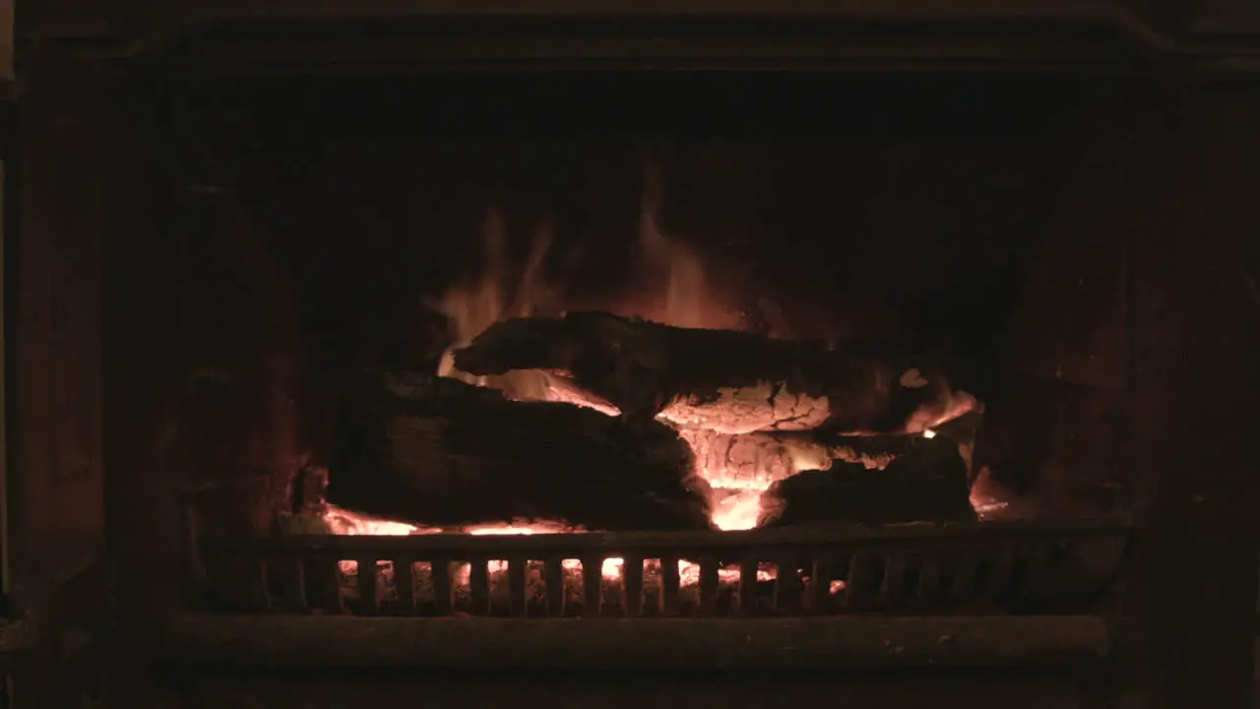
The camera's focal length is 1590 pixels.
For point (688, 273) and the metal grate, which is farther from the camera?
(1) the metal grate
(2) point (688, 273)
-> 2
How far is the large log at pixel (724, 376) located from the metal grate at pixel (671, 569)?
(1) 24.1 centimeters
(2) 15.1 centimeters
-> 2
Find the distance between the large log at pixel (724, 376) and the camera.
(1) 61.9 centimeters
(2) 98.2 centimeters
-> 2
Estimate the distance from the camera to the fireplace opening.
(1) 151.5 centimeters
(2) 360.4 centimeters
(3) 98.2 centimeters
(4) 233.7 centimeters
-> 3
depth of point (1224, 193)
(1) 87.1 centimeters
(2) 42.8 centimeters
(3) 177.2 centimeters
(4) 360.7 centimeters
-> 1
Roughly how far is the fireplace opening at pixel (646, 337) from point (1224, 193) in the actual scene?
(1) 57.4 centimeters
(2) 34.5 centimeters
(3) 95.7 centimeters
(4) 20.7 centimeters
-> 2
